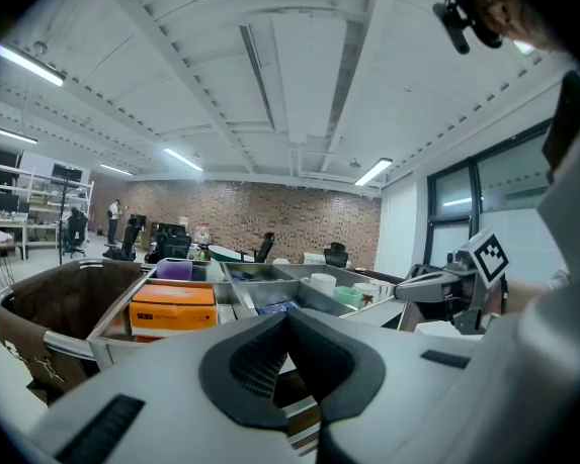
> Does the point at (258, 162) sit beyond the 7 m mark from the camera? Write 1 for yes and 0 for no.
0
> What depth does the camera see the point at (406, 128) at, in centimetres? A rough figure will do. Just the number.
166
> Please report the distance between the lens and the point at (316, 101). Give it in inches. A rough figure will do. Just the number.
50
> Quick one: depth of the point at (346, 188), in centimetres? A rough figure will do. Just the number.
354
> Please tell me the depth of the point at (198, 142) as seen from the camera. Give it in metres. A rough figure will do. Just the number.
2.62
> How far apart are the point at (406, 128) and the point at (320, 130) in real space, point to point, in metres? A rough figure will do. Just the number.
1.30
